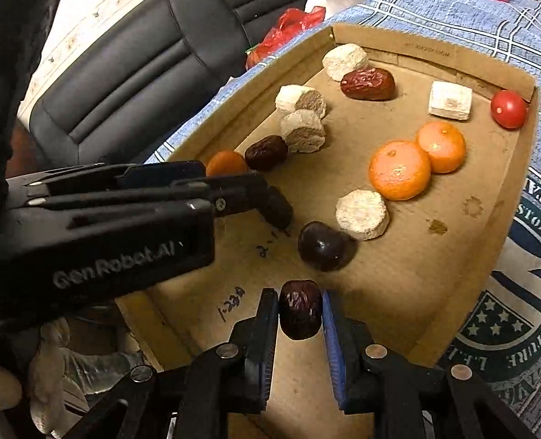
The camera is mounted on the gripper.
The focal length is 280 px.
How far back is the point at (x=365, y=261) relative to the wrinkled dark red date at (x=299, y=308), as seen by the camera?
Options: 0.020 m | 0.040 m
Answer: 0.040 m
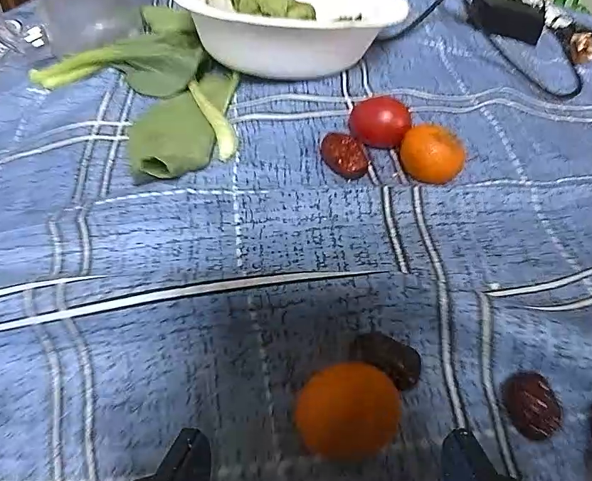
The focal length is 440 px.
How far back is the tomato at (x=378, y=121) relative to the blue plaid cloth at (x=115, y=240), as seen by the camera?
Options: 0.018 m | 0.061 m | 0.033 m
Answer: 0.033 m
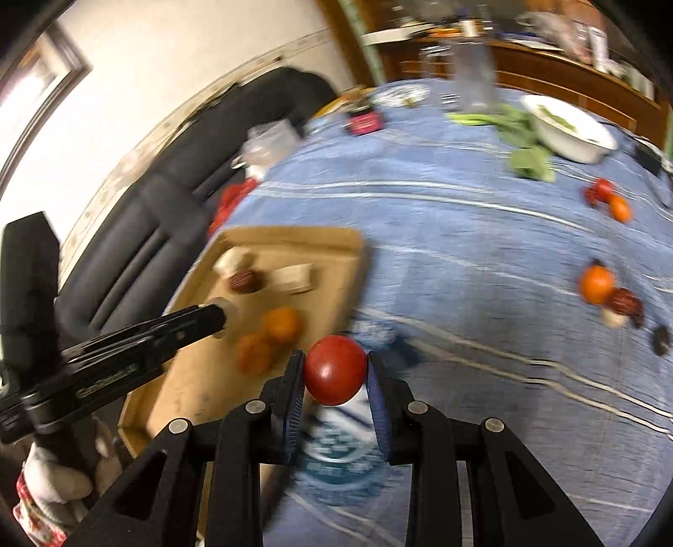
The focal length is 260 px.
How far back is the point at (x=177, y=397) relative to the red tomato at (x=335, y=370), as seen by the camera?
Options: 0.132 m | 0.417 m | 0.740 m | 0.234 m
Answer: 0.132 m
